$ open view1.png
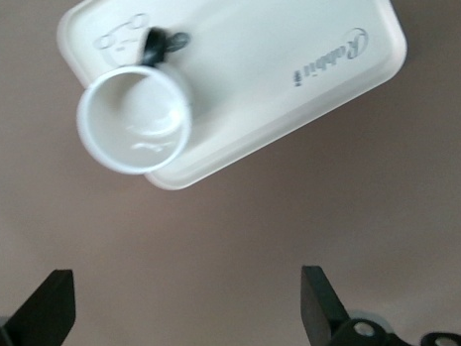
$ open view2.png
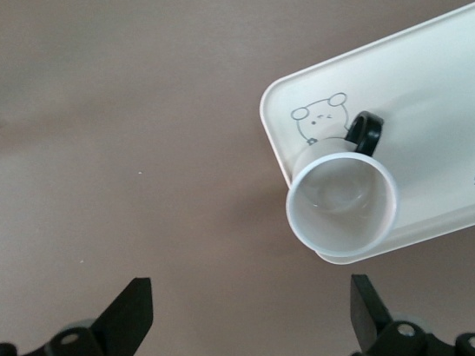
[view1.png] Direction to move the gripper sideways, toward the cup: left.
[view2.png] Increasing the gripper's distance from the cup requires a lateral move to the left.
